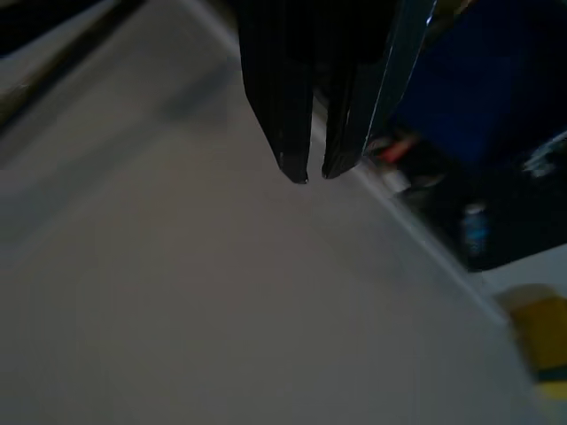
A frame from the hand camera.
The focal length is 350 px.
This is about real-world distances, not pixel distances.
Straight-line distance, the point at (355,100) to the point at (419,229): 98 cm.
The distance from the camera to the point at (105,68) is 39 cm.
The range from the camera to the point at (107,187) is 32 cm.
Taking depth into account, the point at (232,271) and the point at (107,187) are 15 cm apart.
Of the point at (355,100) and the point at (232,271), the one with the larger depth is the point at (232,271).
